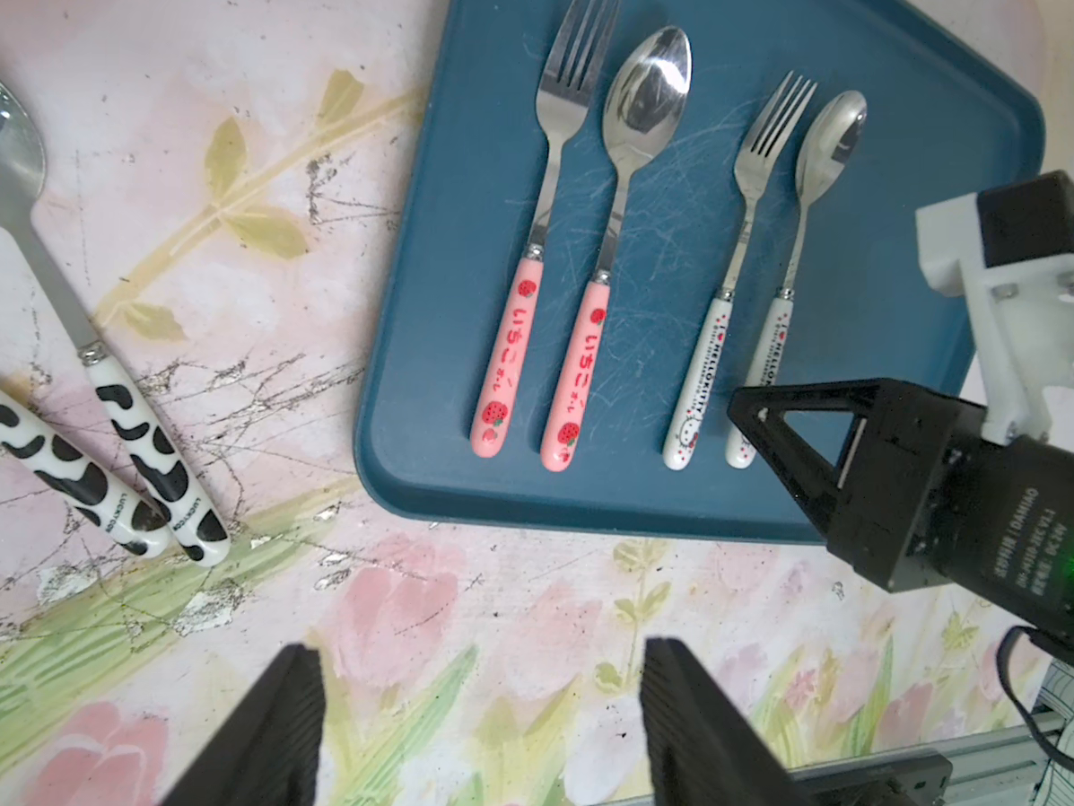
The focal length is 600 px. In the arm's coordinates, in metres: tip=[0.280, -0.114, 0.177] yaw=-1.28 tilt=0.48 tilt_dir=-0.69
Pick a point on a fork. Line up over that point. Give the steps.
Fork: at (586, 31)
Spot straight below the gripper: (323, 389)
Offset right in the image ≈ 0.106 m
Offset up in the image ≈ 0.129 m
Image right, in the arm's axes = (cos(yaw), sin(yaw)) = (cos(-1.28), sin(-1.28)) = (0.287, -0.958)
Image up, in the arm's axes = (-sin(yaw), cos(yaw)) = (0.958, 0.287)
Move = offset right * image right + offset up * image up = 0.106 * (0.287, -0.958) + 0.129 * (0.958, 0.287) = (0.154, -0.065) m
New position = tip + move = (0.280, -0.114) + (0.154, -0.065) = (0.434, -0.179) m
Length of the move = sqrt(0.154^2 + (-0.065)^2) = 0.167 m
Lined up before moving (within 0.02 m)? 0.167 >= 0.02, so no
